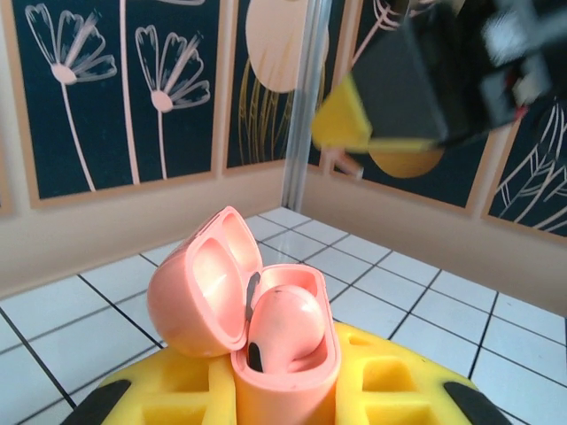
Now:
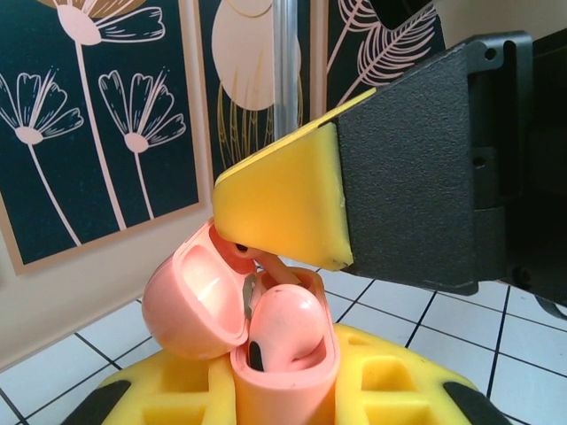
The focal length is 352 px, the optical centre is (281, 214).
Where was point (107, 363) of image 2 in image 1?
[107, 305]
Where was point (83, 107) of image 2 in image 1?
[118, 56]
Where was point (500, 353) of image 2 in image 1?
[483, 348]
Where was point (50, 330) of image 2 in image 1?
[54, 269]
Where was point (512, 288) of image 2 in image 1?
[500, 294]
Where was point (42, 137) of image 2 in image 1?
[76, 78]
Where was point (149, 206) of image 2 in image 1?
[164, 166]
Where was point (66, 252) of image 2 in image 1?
[81, 196]
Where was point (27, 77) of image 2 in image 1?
[69, 15]
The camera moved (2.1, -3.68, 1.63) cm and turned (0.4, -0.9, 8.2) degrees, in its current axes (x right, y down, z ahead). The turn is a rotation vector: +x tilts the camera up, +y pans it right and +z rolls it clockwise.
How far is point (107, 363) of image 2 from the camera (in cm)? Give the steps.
Match in image 1: (107, 305)
Lens distortion: small
Corrected for the turn = (107, 305) rotated by (-0.4, 0.9, -8.2) degrees = (128, 330)
Shift in y = 330 - 363 = -33 px
Pixels from centre = 330 - 214 = 116 px
Depth = (focal length * move down - pixels from centre * move ahead) / shift = (352 * (-3.68) - 116 * 1.63) / (-33) = (-1295.36 - 189.08) / (-33) = -1484.44 / (-33) = 45.0 cm
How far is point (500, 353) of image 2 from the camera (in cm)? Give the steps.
Match in image 1: (483, 348)
Lens distortion: small
Corrected for the turn = (483, 348) rotated by (-0.4, 0.9, -8.2) degrees = (508, 321)
Shift in y = 321 - 353 = -32 px
Pixels from centre = 321 - 214 = 107 px
Depth = (focal length * move down - pixels from centre * move ahead) / shift = (352 * (-3.68) - 107 * 1.63) / (-32) = (-1295.36 - 174.41) / (-32) = -1469.77 / (-32) = 45.9 cm
